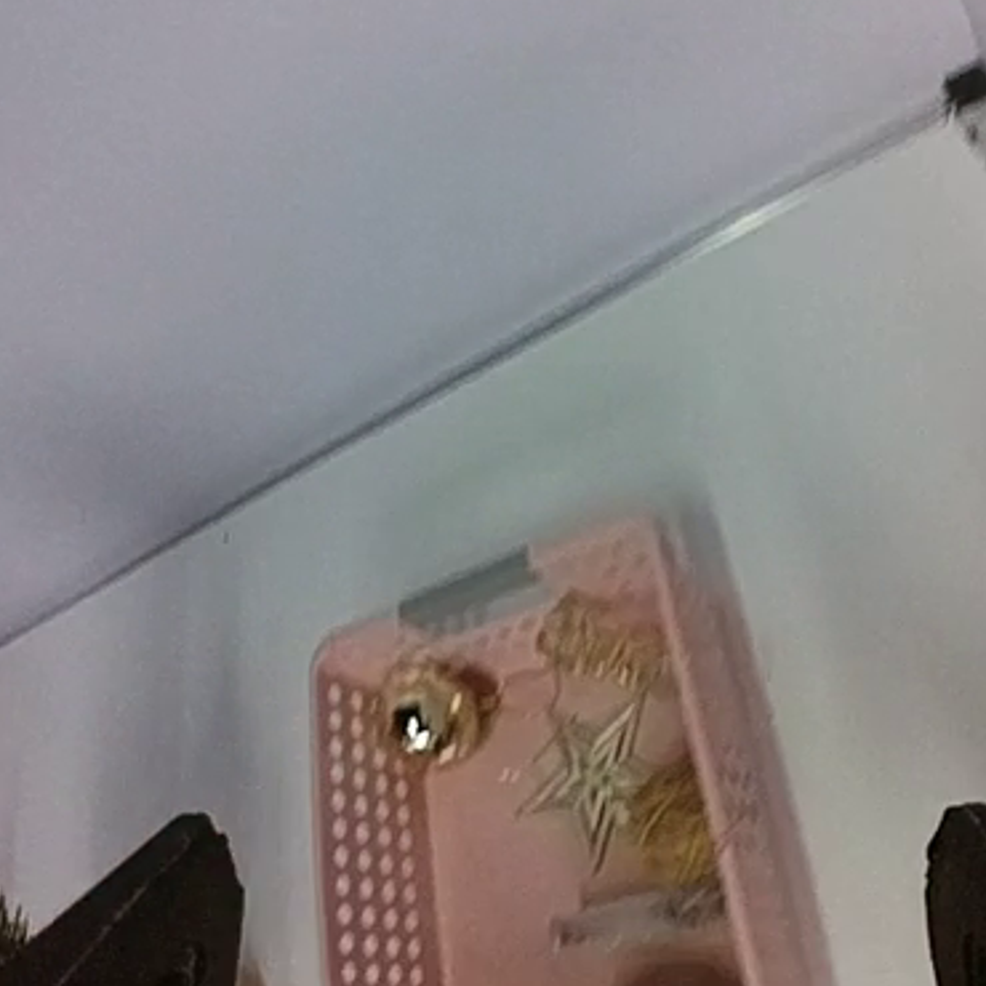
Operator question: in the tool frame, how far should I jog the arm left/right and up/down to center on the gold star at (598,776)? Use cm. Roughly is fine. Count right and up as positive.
[1, -27]
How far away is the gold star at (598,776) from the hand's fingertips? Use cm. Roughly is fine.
37
